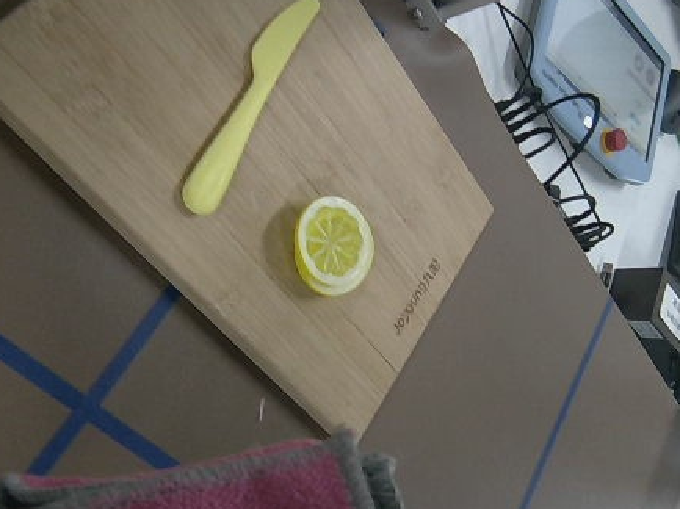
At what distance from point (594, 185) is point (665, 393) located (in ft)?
0.916

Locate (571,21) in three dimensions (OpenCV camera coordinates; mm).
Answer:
(276, -279, 869)

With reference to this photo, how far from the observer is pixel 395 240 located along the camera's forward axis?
0.527 metres

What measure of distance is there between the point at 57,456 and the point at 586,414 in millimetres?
523

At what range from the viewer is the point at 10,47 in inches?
14.22

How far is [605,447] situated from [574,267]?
196 millimetres

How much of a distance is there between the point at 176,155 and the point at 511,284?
344 mm

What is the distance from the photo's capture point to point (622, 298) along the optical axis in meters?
0.942

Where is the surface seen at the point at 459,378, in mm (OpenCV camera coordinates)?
(98, 102, 591)

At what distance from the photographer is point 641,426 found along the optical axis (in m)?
0.793

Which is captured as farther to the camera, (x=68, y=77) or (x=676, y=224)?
(x=676, y=224)

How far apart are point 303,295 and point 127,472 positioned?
148 millimetres

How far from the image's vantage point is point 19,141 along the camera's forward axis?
14.86 inches

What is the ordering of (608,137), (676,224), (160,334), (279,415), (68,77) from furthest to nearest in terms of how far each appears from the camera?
(676,224) → (608,137) → (279,415) → (160,334) → (68,77)

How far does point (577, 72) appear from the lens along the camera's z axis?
2.862ft

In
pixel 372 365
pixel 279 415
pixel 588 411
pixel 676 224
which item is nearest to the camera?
pixel 279 415

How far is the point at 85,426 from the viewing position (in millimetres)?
391

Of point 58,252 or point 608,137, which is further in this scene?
point 608,137

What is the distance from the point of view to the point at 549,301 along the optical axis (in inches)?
26.86

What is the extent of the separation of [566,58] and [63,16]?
25.16 inches

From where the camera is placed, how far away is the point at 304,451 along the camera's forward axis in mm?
176

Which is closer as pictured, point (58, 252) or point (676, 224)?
point (58, 252)

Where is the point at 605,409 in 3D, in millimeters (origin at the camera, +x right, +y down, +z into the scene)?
(277, 162, 743)
